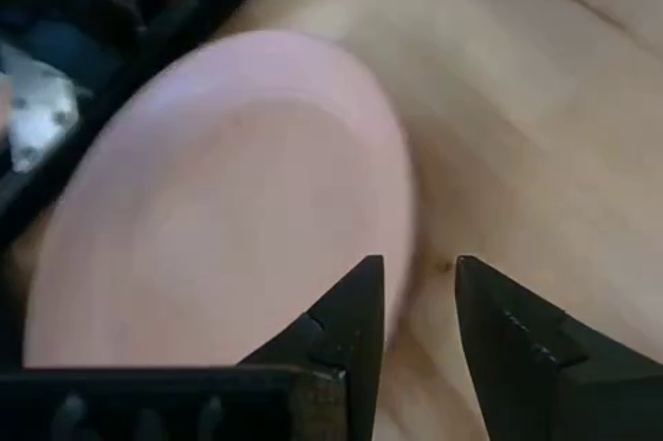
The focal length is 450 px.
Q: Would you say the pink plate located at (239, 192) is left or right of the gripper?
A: Left
